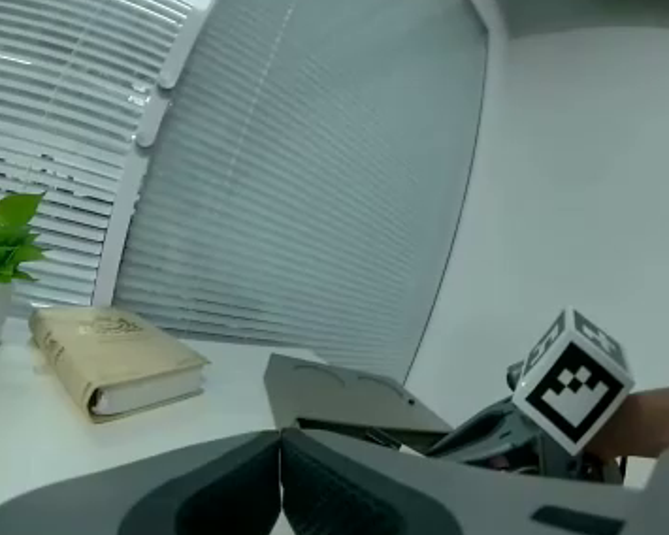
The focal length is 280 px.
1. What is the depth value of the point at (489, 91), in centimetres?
119.8 centimetres
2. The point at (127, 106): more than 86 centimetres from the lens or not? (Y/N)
N
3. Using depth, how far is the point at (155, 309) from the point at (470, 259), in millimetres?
1095 millimetres
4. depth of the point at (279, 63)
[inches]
20.7 inches
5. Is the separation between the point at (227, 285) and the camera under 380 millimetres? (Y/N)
N
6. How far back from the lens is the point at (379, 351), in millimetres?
938 millimetres
